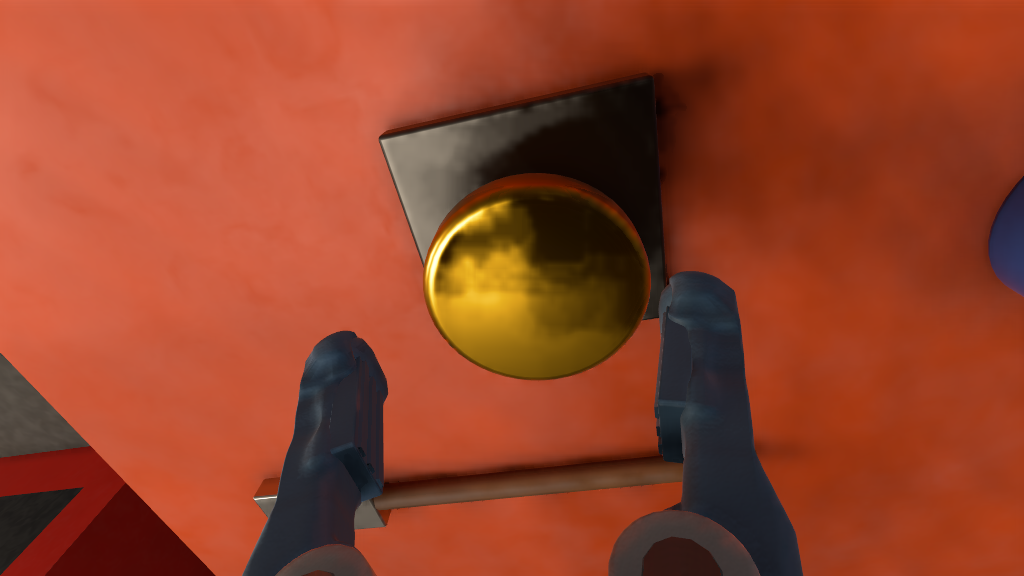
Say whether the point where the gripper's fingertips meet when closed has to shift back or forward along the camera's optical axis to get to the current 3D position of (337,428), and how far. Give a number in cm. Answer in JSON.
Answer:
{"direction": "back", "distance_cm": 2.8}

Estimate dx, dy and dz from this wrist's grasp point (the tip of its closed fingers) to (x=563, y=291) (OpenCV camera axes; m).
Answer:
(0.017, -0.011, 0.038)

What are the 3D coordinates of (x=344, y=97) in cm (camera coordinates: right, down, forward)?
(-6.9, -7.8, 19.3)

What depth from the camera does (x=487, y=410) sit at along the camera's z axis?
28.0 centimetres

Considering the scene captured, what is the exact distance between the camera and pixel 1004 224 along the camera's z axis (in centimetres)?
20.0

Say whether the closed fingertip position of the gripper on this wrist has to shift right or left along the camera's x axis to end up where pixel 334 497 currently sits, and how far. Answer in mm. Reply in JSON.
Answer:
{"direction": "left", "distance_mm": 33}

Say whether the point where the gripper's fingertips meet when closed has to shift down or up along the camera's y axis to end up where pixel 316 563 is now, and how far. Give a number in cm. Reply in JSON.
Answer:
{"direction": "down", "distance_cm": 2.8}

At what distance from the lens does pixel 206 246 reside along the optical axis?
23.2 centimetres

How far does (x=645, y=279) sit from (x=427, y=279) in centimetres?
7.4

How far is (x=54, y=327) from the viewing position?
26.4 centimetres

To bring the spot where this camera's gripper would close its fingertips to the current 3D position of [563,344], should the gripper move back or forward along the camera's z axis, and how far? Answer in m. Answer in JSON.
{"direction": "forward", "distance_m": 0.050}

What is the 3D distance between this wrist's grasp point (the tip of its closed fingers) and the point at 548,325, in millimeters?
48

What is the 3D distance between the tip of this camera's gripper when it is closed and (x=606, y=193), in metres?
0.098

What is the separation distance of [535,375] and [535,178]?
0.075m

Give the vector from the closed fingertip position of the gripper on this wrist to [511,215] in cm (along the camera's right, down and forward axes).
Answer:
(-0.1, -3.5, 2.5)

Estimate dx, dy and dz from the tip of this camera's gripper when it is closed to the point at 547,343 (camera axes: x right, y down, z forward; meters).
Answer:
(0.012, 0.008, 0.050)

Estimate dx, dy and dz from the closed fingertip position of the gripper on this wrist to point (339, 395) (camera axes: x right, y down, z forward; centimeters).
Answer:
(-3.9, 1.1, -1.8)

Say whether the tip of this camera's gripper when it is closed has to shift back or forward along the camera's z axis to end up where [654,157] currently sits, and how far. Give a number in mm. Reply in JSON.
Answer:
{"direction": "forward", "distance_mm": 65}

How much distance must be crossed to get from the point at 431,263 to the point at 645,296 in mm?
74

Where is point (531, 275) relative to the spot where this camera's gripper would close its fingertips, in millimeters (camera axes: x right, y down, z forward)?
(6, -17, 36)
